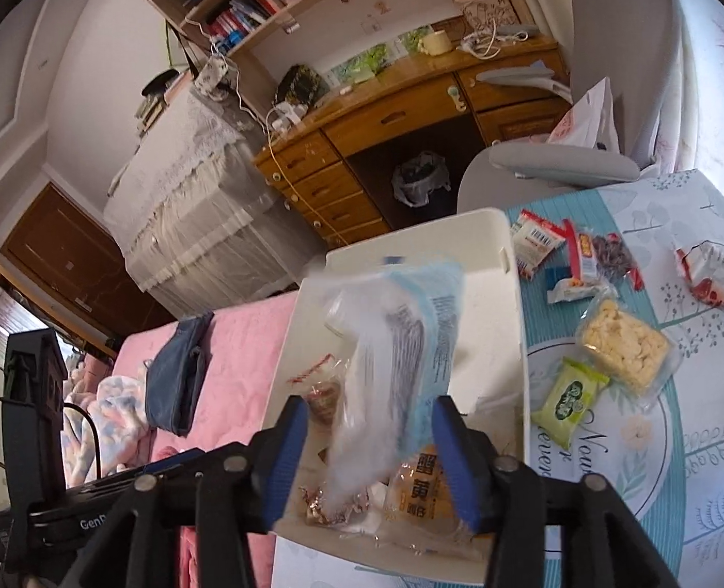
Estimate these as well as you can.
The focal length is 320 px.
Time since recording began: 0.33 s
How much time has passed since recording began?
0.33 s has passed since recording began.
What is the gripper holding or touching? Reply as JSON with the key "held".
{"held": "white and light blue plastic package"}
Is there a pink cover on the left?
Yes, there is a pink cover on the left.
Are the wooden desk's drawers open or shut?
Shut
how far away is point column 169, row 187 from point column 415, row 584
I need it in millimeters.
about 1753 millimeters
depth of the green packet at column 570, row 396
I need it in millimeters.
about 215 millimeters
